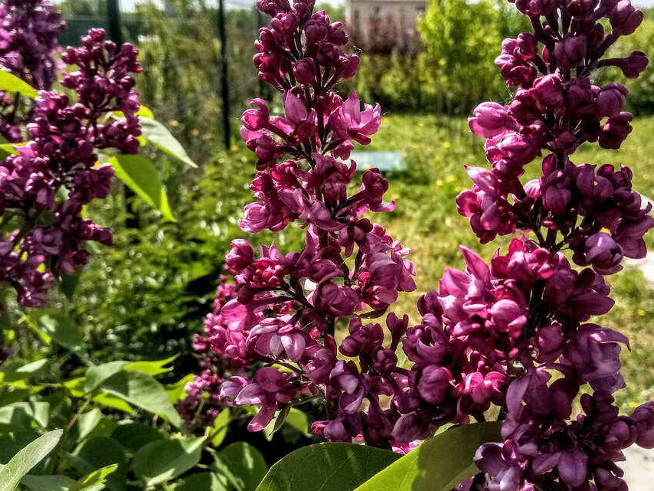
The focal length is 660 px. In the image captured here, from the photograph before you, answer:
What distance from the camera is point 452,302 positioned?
0.59 meters

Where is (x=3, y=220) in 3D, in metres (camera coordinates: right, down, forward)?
(-0.68, -0.05, 1.44)

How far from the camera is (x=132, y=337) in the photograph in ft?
9.59

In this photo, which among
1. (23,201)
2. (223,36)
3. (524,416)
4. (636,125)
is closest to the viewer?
(524,416)

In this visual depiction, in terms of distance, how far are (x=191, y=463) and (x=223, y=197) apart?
3.44 metres

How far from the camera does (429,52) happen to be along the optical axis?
1247 centimetres

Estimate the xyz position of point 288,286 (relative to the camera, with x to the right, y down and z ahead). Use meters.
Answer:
(-0.04, 0.05, 0.74)

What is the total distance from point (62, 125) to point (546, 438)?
3.69 feet

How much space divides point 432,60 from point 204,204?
30.7 ft

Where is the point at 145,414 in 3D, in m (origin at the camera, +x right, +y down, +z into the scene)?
(-0.69, 0.64, 2.56)

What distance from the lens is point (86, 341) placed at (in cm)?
300

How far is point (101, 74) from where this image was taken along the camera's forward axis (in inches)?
59.4

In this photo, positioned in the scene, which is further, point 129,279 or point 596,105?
point 129,279

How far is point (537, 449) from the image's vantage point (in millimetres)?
539

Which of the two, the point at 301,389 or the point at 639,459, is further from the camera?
the point at 639,459

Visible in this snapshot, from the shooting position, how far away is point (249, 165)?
21.6 ft

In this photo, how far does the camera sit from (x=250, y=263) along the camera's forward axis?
2.48 ft

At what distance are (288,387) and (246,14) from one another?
13.8 m

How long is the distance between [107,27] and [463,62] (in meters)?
7.65

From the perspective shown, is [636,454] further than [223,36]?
No

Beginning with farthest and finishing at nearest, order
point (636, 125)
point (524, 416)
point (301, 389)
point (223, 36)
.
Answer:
point (636, 125)
point (223, 36)
point (301, 389)
point (524, 416)

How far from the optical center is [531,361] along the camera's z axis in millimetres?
565

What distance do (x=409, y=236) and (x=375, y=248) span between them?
5344 mm
